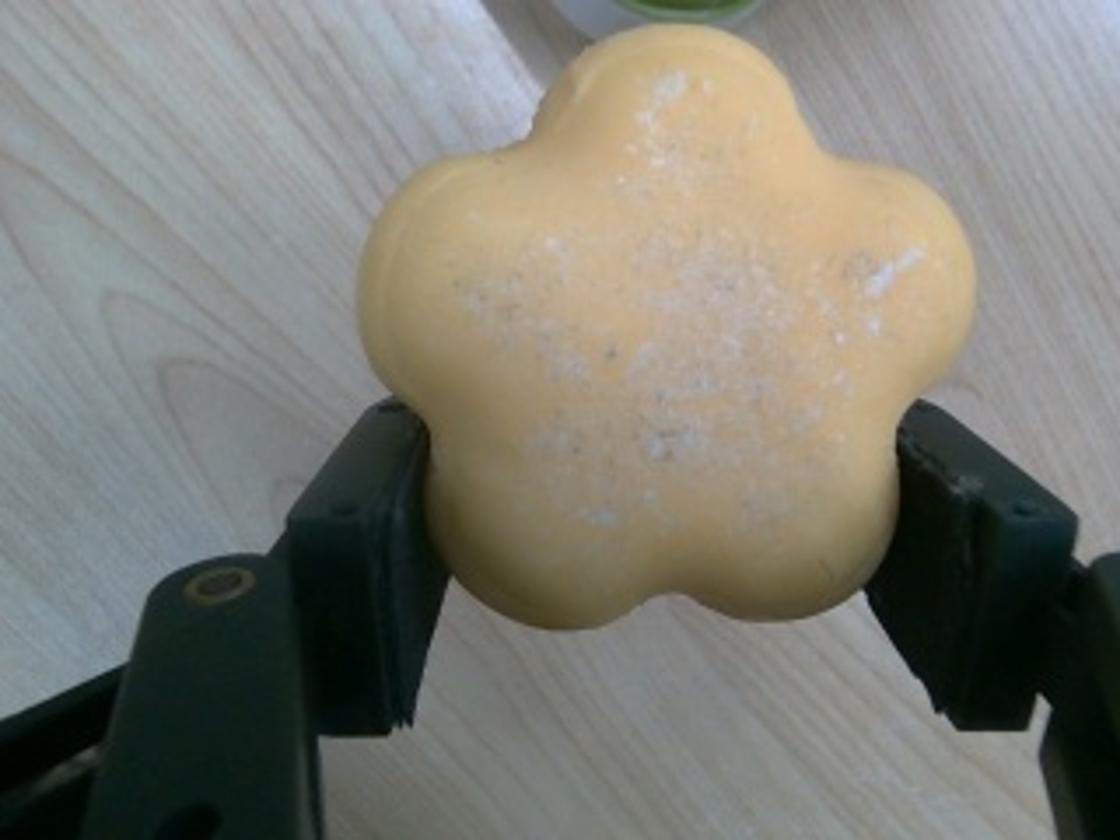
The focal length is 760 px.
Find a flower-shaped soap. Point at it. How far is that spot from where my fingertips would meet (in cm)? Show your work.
Where the fingertips would meet: pixel (664, 463), depth ≈ 11.2 cm
Flower-shaped soap: pixel (670, 292), depth ≈ 6.9 cm
Ahead = object depth - fingertip depth = 6.9 - 11.2 = -4.3 cm
Right of the fingertips ≈ -0.3 cm
Down from the fingertips ≈ -1.8 cm
Straight-line distance = sqrt(ahead^2 + right^2 + down^2) = sqrt((-4.3)^2 + (-0.3)^2 + (-1.8)^2) = 4.7 cm
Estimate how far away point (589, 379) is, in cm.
6.9
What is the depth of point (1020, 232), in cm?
16.7
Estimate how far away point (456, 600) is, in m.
0.157
